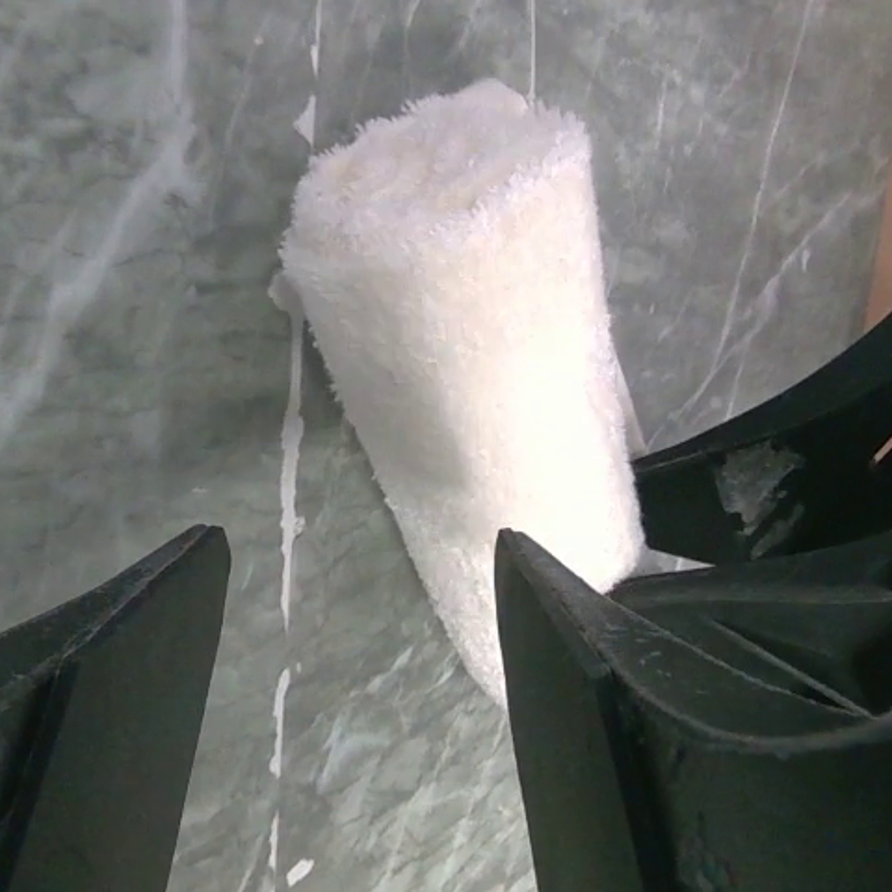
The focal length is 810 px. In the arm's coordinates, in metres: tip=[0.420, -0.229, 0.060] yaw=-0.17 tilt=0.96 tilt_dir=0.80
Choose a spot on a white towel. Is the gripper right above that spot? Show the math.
White towel: pixel (493, 316)
Going straight down, the gripper lands at: (222, 497)
Error right in the image ≈ 0.027 m
Error up in the image ≈ 0.042 m
Image right, in the arm's axes = (cos(yaw), sin(yaw)) = (cos(-0.17), sin(-0.17)) = (0.986, -0.169)
Image up, in the arm's axes = (-sin(yaw), cos(yaw)) = (0.169, 0.986)
Move = error right * image right + error up * image up = 0.027 * (0.986, -0.169) + 0.042 * (0.169, 0.986) = (0.034, 0.037) m
Goal = tip + move = (0.420, -0.229) + (0.034, 0.037) = (0.454, -0.192) m
Distance to move = sqrt(0.034^2 + 0.037^2) = 0.050 m
Lined up (within 0.02 m)? 0.050 >= 0.02, so no
